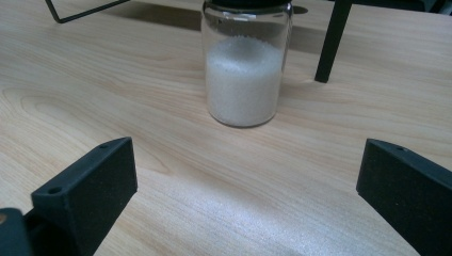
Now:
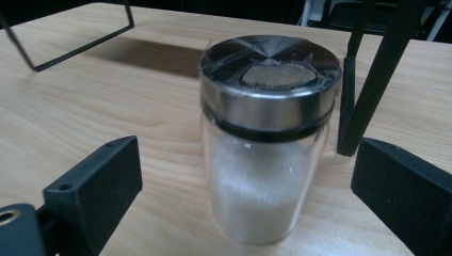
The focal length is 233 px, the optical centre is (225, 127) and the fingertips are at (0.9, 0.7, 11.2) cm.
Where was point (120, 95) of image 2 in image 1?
[134, 40]
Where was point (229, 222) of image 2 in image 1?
[220, 102]
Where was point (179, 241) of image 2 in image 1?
[180, 125]
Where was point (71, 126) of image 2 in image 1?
[94, 58]
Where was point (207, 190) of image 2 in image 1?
[205, 97]
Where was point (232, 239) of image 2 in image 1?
[222, 124]
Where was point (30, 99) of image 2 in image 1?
[56, 41]
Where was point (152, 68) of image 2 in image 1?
[162, 24]
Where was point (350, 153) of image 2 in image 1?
[324, 80]
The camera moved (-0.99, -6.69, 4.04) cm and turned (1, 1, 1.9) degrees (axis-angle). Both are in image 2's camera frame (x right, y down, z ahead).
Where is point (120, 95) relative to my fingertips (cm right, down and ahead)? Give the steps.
Same point in image 1: (134, 40)
Lens distortion: small
Without the rotation = (134, 40) rotated by (-1, -1, -1.9) degrees = (127, 47)
Parallax in y = 47 − 95 = -48 px
Pixels from centre = 47 − 127 = -80 px
Depth = (focal length × move down − pixels from centre × move ahead) ÷ parallax = (233 × (-6.69) − (-80) × 4.04) ÷ (-48) = (-1558.77 − (-323.2)) ÷ (-48) = -1235.57 ÷ (-48) = 25.7 cm
Right of the camera = (x − centre x) × depth ÷ focal length = (120 − 225) × 25.7 ÷ 233 = -11.6 cm
Down from the camera = (y − centre y) × depth ÷ focal length = (95 − 127) × 25.7 ÷ 233 = -3.5 cm
From the fingertips = (right, down, depth) − fingertips = (-11.6, -3.5, 25.7) − (0.9, 0.7, 11.2) = (-12.5, -4.2, 14.5) cm
Is that point where the fingertips would close? no
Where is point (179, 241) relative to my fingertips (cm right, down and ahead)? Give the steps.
Same point in image 1: (180, 125)
Lens distortion: small
Without the rotation = (180, 125) rotated by (-1, -1, -1.9) degrees = (176, 131)
Parallax in y = 131 − 241 = -110 px
Pixels from centre = 131 − 127 = 4 px
Depth = (focal length × move down − pixels from centre × move ahead) ÷ parallax = (233 × (-6.69) − 4 × 4.04) ÷ (-110) = (-1558.77 − 16.16) ÷ (-110) = -1574.93 ÷ (-110) = 14.3 cm
Right of the camera = (x − centre x) × depth ÷ focal length = (179 − 225) × 14.3 ÷ 233 = -2.8 cm
Down from the camera = (y − centre y) × depth ÷ focal length = (241 − 127) × 14.3 ÷ 233 = 7.0 cm
From the fingertips = (right, down, depth) − fingertips = (-2.8, 7.0, 14.3) − (0.9, 0.7, 11.2) = (-3.7, 6.3, 3.1) cm
Is that point where the fingertips would close? no
